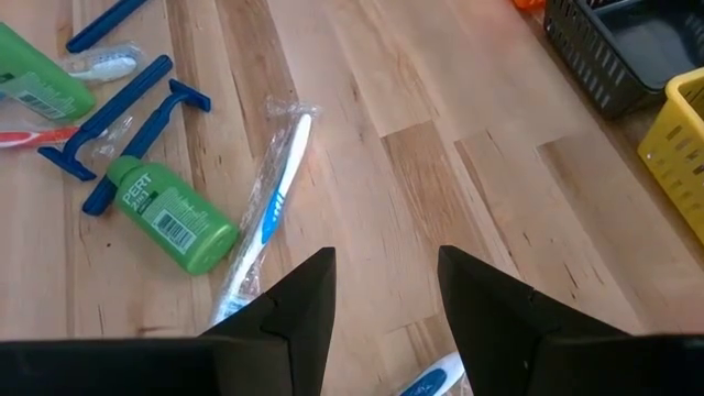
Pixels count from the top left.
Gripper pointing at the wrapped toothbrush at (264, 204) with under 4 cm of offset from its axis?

No.

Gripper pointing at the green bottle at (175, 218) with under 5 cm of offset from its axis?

No.

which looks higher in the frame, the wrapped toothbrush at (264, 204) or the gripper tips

The wrapped toothbrush at (264, 204) is higher in the frame.

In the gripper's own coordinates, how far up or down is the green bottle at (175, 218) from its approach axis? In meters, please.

You'd move 0.030 m down.

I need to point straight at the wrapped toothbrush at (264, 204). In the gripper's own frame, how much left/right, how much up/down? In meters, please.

Shift 0.071 m left and 0.028 m down.

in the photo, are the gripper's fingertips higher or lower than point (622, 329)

In the photo, the gripper's fingertips appear higher than point (622, 329).

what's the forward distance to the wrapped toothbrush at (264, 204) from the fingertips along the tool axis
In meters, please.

I'd say 0.115 m.

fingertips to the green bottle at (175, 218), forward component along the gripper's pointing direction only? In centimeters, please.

9.7 cm forward.

